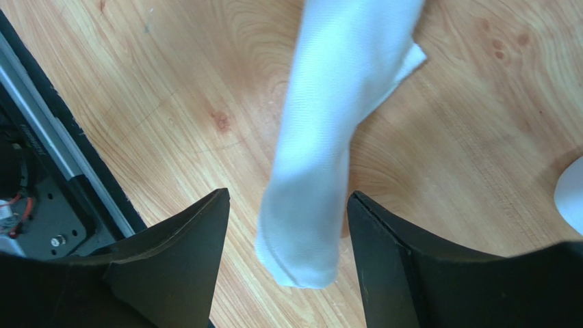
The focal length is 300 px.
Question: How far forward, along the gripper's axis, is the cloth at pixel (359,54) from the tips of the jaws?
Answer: 4.4 centimeters

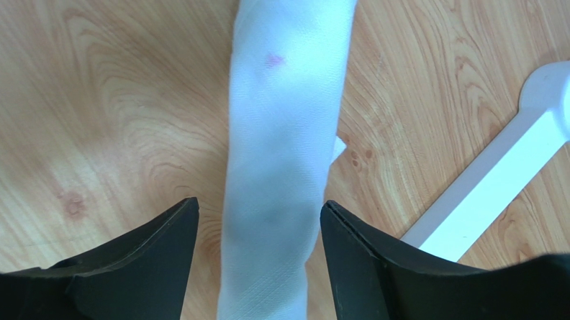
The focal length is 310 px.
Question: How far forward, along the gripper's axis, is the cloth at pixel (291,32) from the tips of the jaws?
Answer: 6.2 centimeters

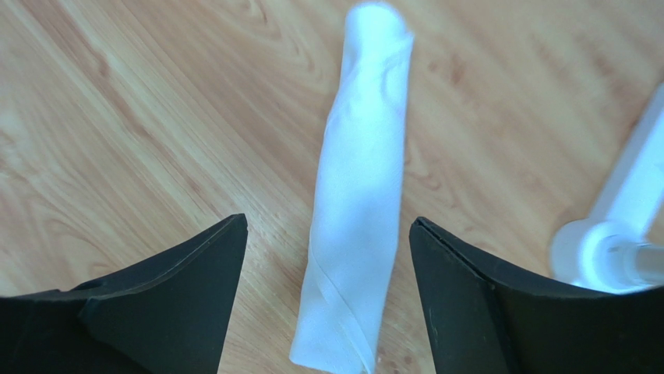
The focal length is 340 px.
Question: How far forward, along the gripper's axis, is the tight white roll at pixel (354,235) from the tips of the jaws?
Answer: 2.4 centimeters

